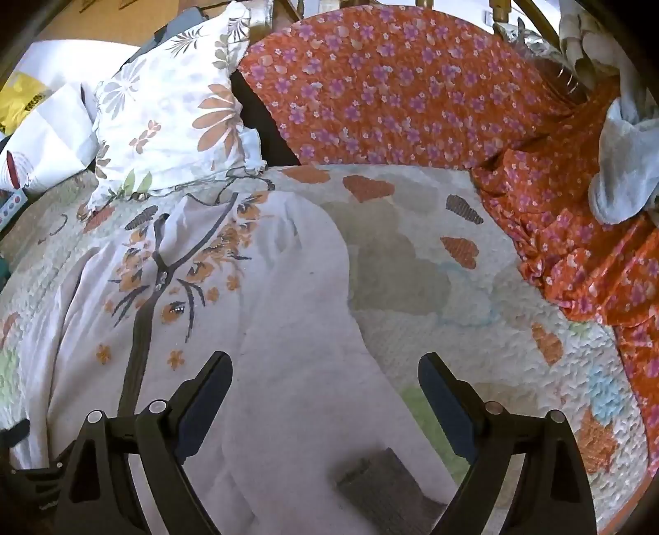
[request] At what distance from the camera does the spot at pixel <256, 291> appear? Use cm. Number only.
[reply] 23.7
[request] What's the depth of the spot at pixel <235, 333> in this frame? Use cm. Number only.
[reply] 20.6
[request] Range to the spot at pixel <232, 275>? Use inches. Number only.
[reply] 9.7
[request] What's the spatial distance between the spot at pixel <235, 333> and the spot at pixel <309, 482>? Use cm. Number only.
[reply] 13.5
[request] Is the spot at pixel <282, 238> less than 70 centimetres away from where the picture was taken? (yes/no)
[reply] yes
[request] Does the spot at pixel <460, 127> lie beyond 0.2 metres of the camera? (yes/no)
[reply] yes
